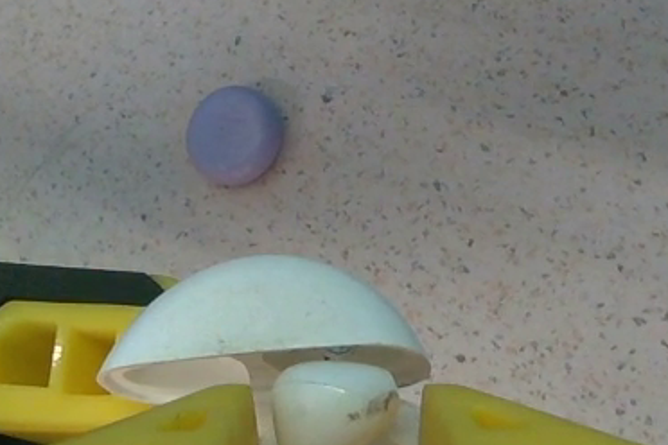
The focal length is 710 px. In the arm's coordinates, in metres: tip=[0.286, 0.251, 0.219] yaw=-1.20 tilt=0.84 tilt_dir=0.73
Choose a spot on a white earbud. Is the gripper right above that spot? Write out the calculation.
White earbud: at (325, 413)
Going straight down, the gripper lands at: (334, 420)
Offset right in the image: about 0.000 m
Offset up in the image: about 0.001 m
Image right, in the arm's axes = (cos(yaw), sin(yaw)) = (cos(-1.20), sin(-1.20)) = (0.362, -0.932)
Image up, in the arm's axes = (-sin(yaw), cos(yaw)) = (0.932, 0.362)
Move = offset right * image right + offset up * image up = 0.000 * (0.362, -0.932) + 0.001 * (0.932, 0.362) = (0.001, 0.000) m
New position = tip + move = (0.286, 0.251) + (0.001, 0.000) = (0.287, 0.251) m
Length of the move = sqrt(0.001^2 + 0.000^2) = 0.001 m
Lined up (within 0.02 m)? 0.001 < 0.02, so yes
